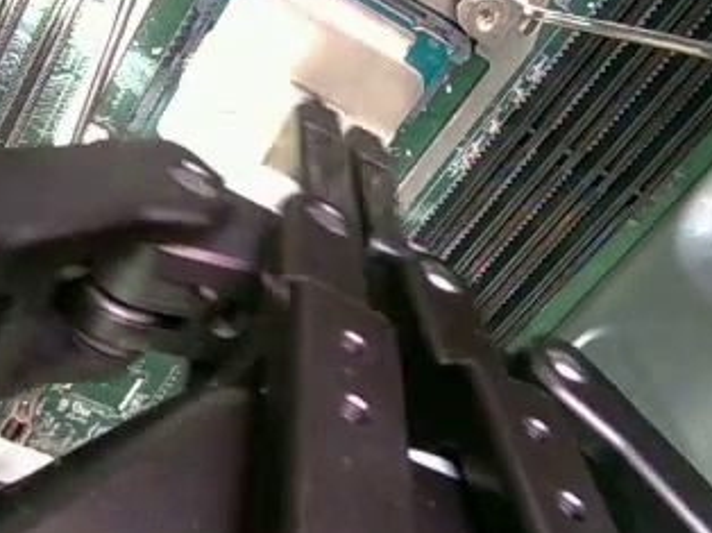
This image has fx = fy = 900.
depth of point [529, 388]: 0.107 metres
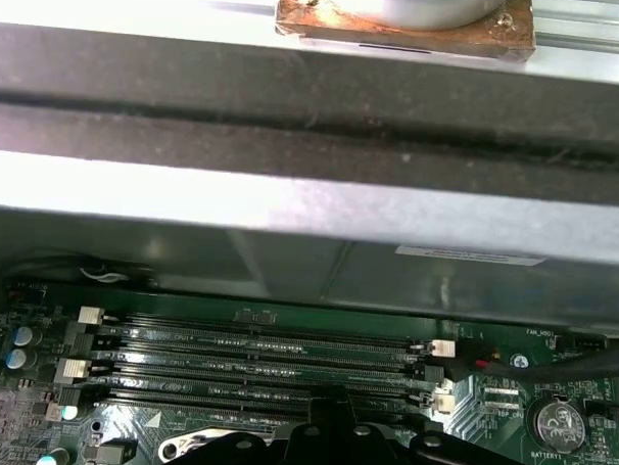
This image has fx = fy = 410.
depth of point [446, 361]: 0.158 metres
